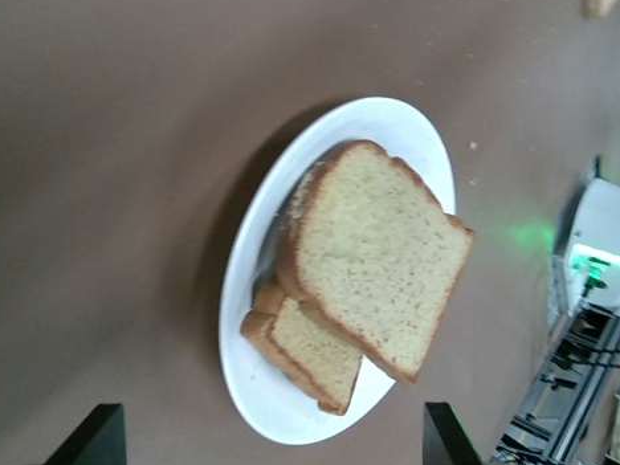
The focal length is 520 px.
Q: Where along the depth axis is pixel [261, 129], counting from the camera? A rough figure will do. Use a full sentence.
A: The distance from the camera to pixel [261, 129] is 29 centimeters.
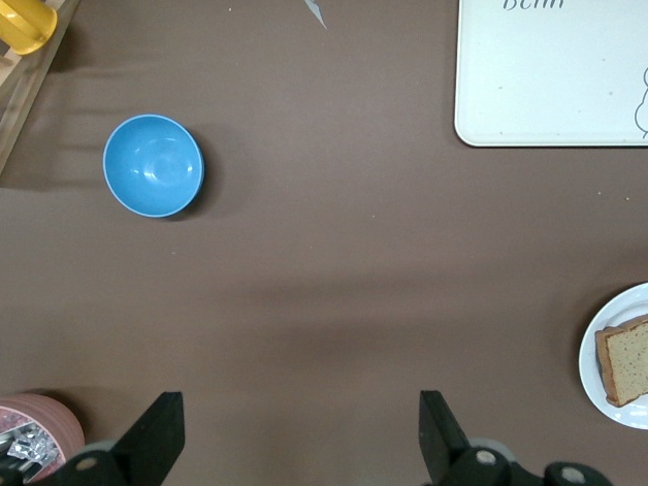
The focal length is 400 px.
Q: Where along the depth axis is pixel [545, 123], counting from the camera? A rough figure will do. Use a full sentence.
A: The distance from the camera to pixel [545, 123] is 55 centimeters.
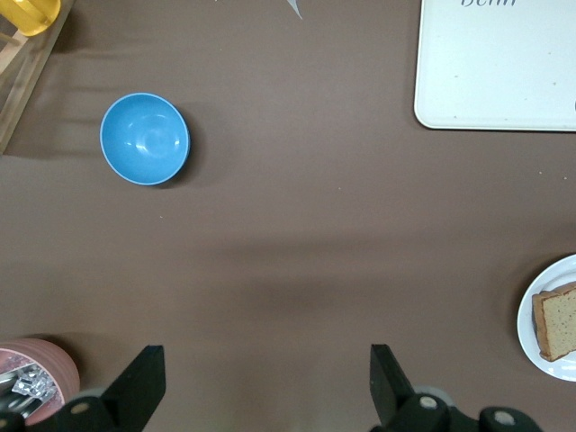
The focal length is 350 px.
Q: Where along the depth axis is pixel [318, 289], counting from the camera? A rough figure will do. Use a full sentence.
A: The distance from the camera to pixel [318, 289] is 60 centimeters.
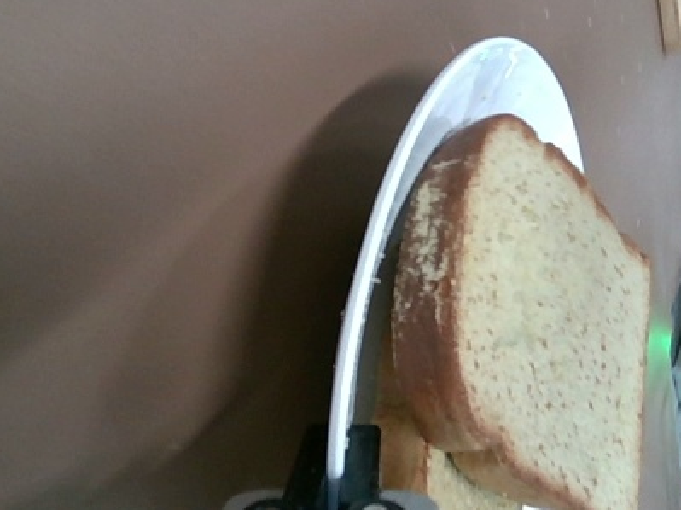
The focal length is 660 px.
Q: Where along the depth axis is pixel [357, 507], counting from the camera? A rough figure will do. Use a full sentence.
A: The distance from the camera to pixel [357, 507] is 12 centimeters.
